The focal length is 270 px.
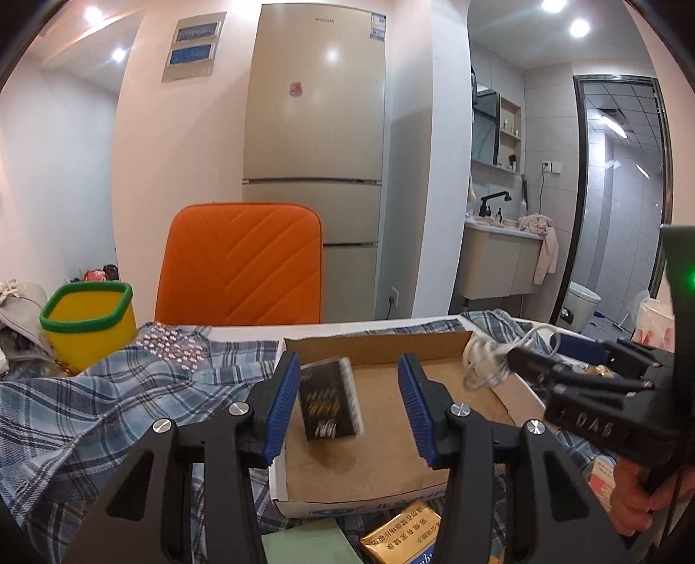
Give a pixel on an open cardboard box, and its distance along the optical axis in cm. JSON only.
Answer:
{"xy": [387, 477], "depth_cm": 17.1}

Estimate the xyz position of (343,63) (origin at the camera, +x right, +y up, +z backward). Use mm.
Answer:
(-9, 851, -733)

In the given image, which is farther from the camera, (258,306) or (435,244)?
(435,244)

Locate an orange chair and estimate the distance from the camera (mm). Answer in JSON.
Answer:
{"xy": [243, 265], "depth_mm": 435}

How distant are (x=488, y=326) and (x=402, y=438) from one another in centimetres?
28.2

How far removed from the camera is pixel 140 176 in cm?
105.9

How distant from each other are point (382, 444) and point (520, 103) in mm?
2460

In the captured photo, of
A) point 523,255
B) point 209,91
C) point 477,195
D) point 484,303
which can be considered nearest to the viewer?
point 209,91

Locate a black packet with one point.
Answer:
(329,399)

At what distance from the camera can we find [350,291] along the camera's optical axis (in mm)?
1081

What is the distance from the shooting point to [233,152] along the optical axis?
3.857 feet

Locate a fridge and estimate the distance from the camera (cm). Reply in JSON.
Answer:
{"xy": [317, 130], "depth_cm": 82.2}

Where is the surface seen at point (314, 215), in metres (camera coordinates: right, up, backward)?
(-0.052, 0.119, -0.418)

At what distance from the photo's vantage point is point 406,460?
0.613 feet

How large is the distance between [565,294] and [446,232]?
1185mm

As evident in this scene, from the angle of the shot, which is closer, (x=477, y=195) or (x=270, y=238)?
(x=270, y=238)

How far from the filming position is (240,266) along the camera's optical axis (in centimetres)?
43.6

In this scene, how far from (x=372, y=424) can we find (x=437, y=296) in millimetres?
1174

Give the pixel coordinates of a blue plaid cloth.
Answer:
(104, 408)

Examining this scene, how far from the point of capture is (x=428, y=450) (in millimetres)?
67

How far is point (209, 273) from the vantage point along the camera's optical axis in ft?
1.464

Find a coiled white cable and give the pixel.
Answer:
(487,360)

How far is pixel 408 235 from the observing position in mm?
1297
